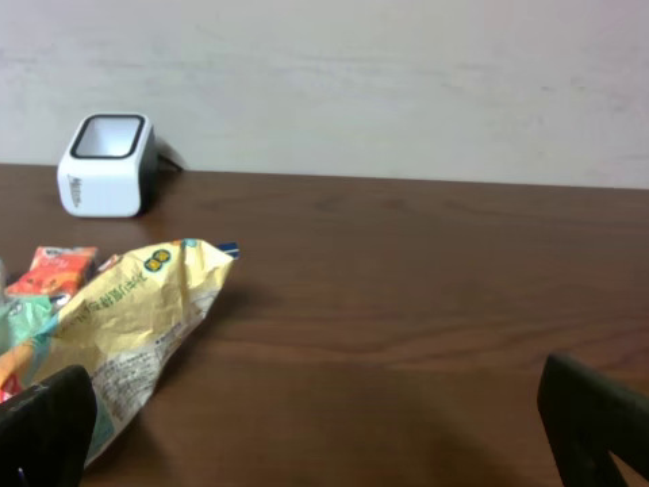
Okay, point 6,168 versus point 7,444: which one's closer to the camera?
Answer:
Point 7,444.
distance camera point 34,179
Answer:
Roughly 56.6 cm.
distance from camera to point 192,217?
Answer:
Roughly 49.4 cm.
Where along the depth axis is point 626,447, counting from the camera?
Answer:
Roughly 7.2 cm.
